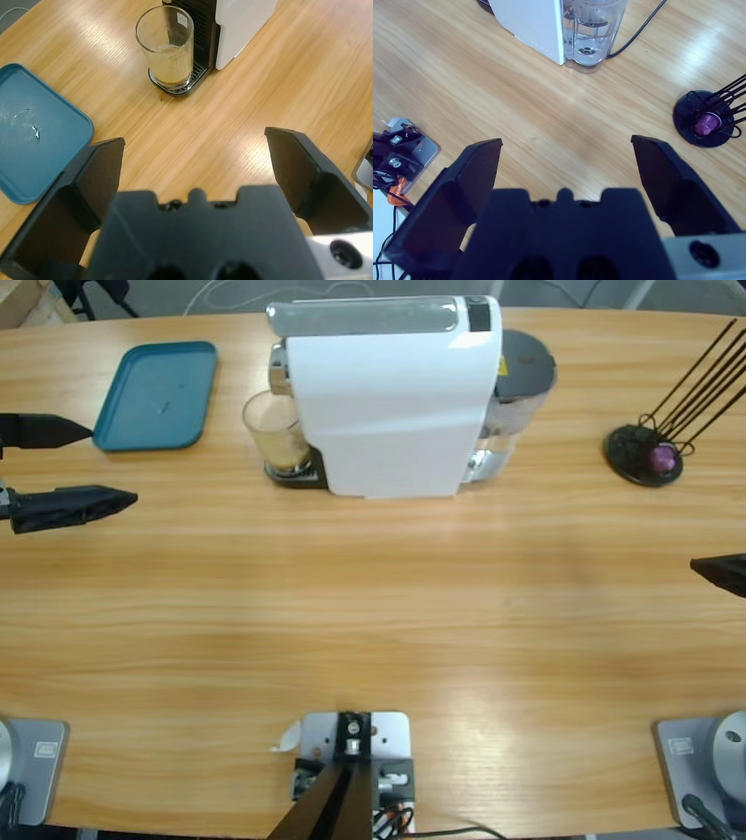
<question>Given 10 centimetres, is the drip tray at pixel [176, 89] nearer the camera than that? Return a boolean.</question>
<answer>False</answer>
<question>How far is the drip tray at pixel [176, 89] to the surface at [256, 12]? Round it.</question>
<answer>About 17 centimetres apart.</answer>
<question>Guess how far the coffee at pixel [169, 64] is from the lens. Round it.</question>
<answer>24 centimetres from the camera.</answer>
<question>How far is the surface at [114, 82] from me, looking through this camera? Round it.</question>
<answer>Somewhere near 34 centimetres.</answer>
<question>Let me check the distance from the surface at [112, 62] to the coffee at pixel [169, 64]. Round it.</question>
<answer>About 17 centimetres apart.</answer>
